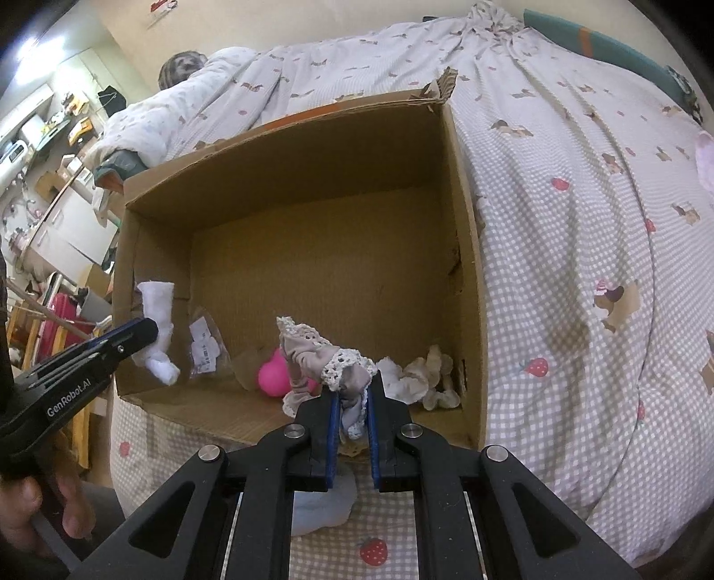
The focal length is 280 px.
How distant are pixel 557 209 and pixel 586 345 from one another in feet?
0.48

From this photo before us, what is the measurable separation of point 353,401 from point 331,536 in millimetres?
144

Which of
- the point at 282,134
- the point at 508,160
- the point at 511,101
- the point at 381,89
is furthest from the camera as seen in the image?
the point at 381,89

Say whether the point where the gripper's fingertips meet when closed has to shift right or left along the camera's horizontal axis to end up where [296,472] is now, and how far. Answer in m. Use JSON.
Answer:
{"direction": "left", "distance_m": 0.017}

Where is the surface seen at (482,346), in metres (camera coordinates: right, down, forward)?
(0.054, 0.016, 0.107)

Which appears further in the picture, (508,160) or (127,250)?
(508,160)

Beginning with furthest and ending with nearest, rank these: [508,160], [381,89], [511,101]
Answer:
[381,89] → [511,101] → [508,160]

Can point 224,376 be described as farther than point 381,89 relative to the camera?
No

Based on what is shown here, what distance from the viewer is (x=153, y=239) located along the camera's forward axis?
222 mm

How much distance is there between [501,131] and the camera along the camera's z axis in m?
0.27

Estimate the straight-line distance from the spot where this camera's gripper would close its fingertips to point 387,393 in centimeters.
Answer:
4.7

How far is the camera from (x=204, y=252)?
10.83 inches

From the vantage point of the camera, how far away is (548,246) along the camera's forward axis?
0.658 feet

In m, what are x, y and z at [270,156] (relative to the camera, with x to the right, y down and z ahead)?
(-0.059, -0.107, 0.164)

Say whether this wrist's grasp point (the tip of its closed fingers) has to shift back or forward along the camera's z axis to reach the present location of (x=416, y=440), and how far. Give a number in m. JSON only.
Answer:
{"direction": "back", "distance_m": 0.057}

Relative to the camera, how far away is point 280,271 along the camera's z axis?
24.5 cm

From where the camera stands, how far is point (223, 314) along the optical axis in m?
0.26

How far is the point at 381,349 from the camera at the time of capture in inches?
8.37

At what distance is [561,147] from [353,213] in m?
0.31

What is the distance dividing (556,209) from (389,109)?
0.20 metres

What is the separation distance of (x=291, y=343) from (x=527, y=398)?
0.16 metres

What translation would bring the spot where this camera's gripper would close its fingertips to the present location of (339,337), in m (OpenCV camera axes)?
(-0.014, -0.014, 0.094)

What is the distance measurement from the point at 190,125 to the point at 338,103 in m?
0.52

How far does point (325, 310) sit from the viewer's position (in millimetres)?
229

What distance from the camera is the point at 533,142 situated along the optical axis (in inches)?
10.05

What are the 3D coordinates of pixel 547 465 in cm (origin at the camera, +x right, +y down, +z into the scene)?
(12.6, 10.2, 12.4)

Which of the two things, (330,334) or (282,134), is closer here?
(282,134)
